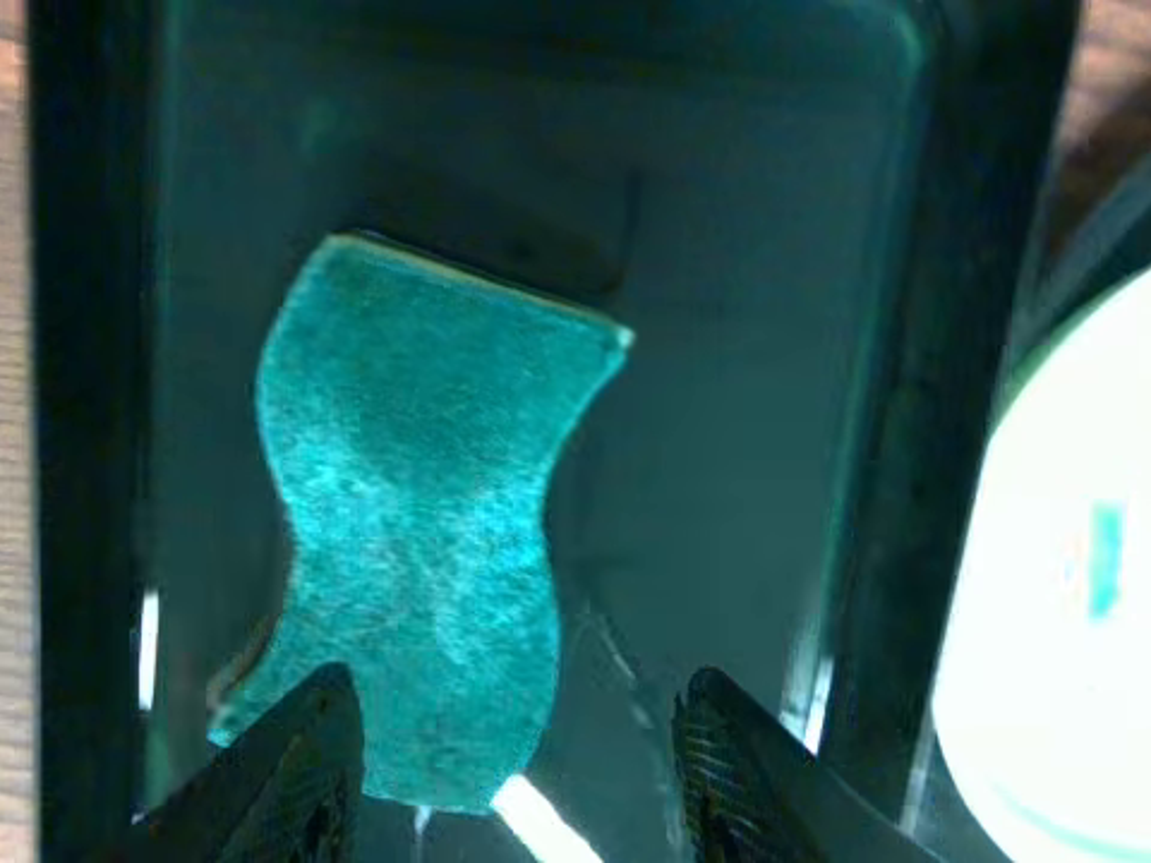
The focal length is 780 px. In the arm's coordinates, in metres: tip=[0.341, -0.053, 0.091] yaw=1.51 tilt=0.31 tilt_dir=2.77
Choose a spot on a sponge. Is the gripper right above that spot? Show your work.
Sponge: at (430, 516)
Going straight down, the gripper lands at: (482, 533)
Error right in the picture: about -0.010 m
Error up in the picture: about 0.004 m
Picture right, in the arm's axes = (cos(yaw), sin(yaw)) = (cos(1.51), sin(1.51)) = (0.061, 0.998)
Picture up, in the arm's axes = (-sin(yaw), cos(yaw)) = (-0.998, 0.061)
Move = error right * picture right + error up * picture up = -0.010 * (0.061, 0.998) + 0.004 * (-0.998, 0.061) = (-0.005, -0.010) m
Goal = tip + move = (0.341, -0.053) + (-0.005, -0.010) = (0.336, -0.063) m
Length of the move = sqrt((-0.005)^2 + (-0.010)^2) = 0.011 m
Lined up (within 0.02 m)? 0.011 < 0.02, so yes
